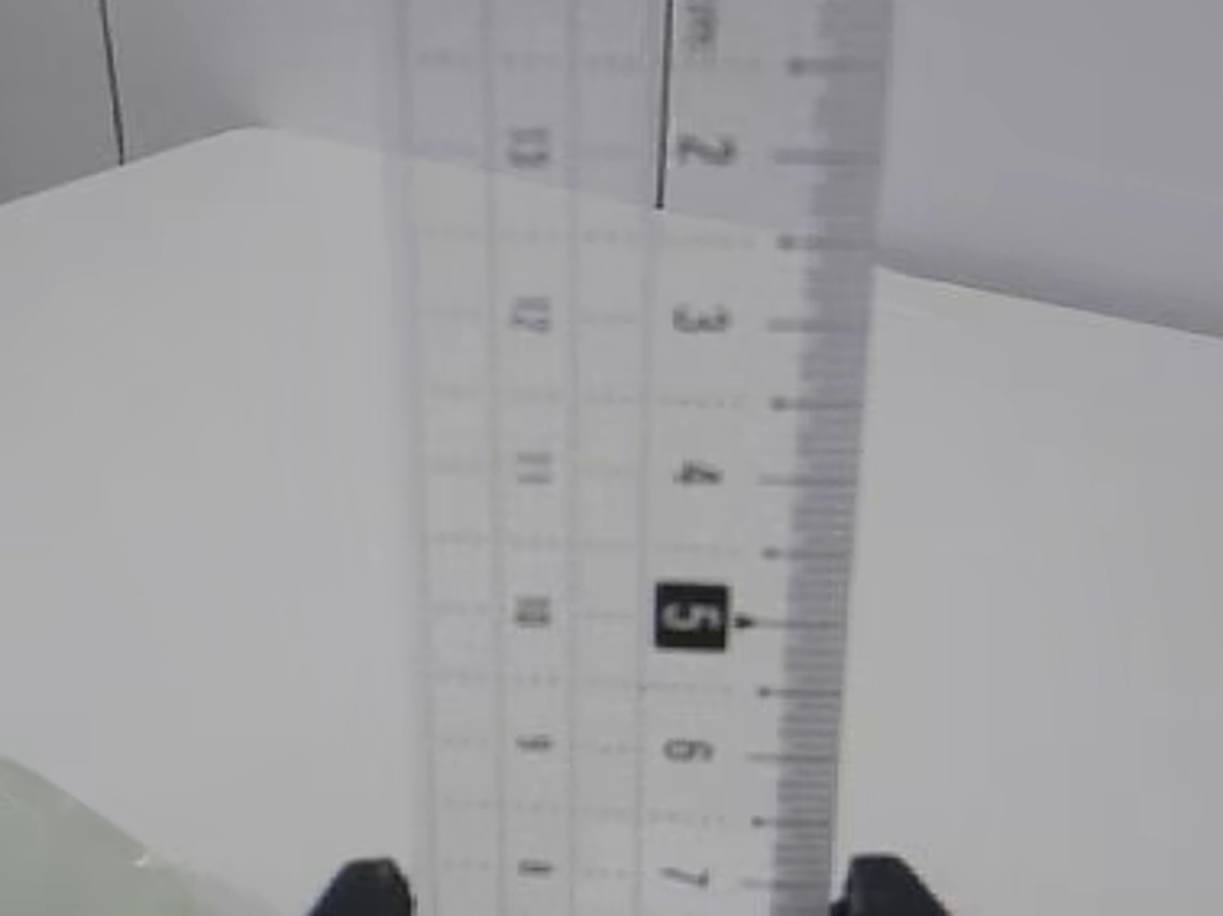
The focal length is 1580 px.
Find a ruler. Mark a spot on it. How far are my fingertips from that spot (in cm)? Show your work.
Where the fingertips would meet: at (611, 905), depth ≈ 12.1 cm
Ruler: at (639, 37), depth ≈ 10.0 cm
Ahead = object depth − fingertip depth = 10.0 − 12.1 = -2.1 cm
Right of the fingertips ≈ 0.2 cm
Down from the fingertips ≈ -5.9 cm
Distance = √(ahead² + right² + down²) = √((-2.1)² + 0.2² + (-5.9)²) = 6.3 cm
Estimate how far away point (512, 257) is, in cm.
10.5
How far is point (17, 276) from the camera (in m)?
0.785
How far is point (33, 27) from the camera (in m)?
1.065
